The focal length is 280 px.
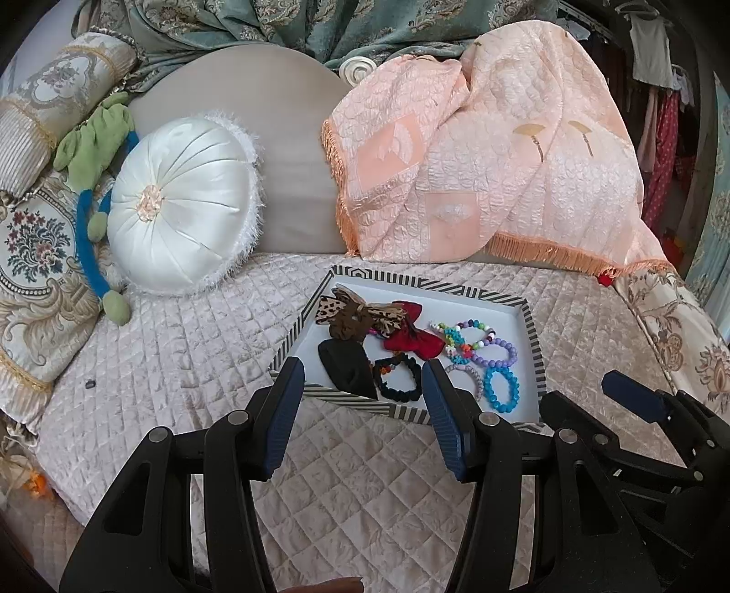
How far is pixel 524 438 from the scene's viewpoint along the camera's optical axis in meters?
0.070

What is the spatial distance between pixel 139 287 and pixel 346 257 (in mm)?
448

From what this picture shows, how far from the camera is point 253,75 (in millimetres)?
430

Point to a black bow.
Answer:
(347,365)

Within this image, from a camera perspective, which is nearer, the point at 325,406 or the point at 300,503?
the point at 300,503

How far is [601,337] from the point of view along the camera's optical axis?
37.0 centimetres

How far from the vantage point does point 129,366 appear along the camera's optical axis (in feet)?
1.090

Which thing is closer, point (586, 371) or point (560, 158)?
point (586, 371)

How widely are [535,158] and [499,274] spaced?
25.0 cm

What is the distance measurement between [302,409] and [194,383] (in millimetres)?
159

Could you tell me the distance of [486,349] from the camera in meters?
0.369

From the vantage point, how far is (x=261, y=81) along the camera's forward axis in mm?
436

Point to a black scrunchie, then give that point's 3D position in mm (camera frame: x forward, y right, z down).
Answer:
(397,379), at (336, 45, 99)

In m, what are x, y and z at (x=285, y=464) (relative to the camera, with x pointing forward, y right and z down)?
(0.250, -0.079, 0.173)

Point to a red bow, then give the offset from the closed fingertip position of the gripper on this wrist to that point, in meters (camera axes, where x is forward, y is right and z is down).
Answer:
[413, 340], offset (0.235, 0.070, 0.020)

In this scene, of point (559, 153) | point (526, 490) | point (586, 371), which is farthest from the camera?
point (559, 153)

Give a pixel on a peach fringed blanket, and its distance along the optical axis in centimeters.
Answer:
[502, 151], 43.6 centimeters

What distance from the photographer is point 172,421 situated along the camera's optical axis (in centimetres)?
27.3

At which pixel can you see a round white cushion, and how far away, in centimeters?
[183,210], 41.0 centimeters

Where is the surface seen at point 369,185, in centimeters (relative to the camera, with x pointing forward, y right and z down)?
(46.6, 1.5, -19.9)

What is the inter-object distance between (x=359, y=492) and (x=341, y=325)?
21.3 centimetres

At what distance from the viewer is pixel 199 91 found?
434mm

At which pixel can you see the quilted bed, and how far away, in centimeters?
[183, 356], 35.9 centimeters
